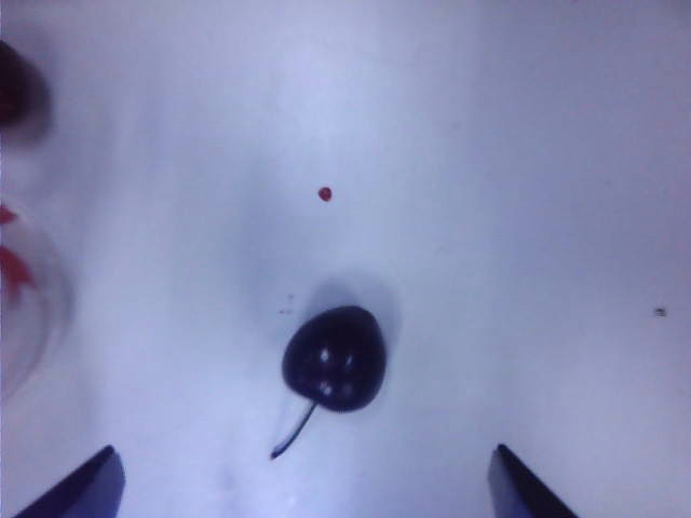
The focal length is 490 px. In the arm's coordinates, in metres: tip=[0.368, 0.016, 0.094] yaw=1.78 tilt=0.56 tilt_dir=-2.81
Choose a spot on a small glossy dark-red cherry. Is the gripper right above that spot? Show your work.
Small glossy dark-red cherry: at (336, 358)
Going straight down, the gripper lands at: (332, 391)
Offset right in the image ~ 0.001 m
Offset up in the image ~ 0.009 m
Image right, in the arm's axes = (cos(yaw), sin(yaw)) = (cos(1.78), sin(1.78)) = (-0.208, 0.978)
Image up, in the arm's axes = (-sin(yaw), cos(yaw)) = (-0.978, -0.208)
Move = offset right * image right + offset up * image up = 0.001 * (-0.208, 0.978) + 0.009 * (-0.978, -0.208) = (-0.009, -0.001) m
Target = tip + move = (0.368, 0.016) + (-0.009, -0.001) = (0.359, 0.015) m
Distance to move = sqrt((-0.009)**2 + (-0.001)**2) = 0.009 m
Lined up (within 0.02 m)? 0.009 < 0.02, so yes
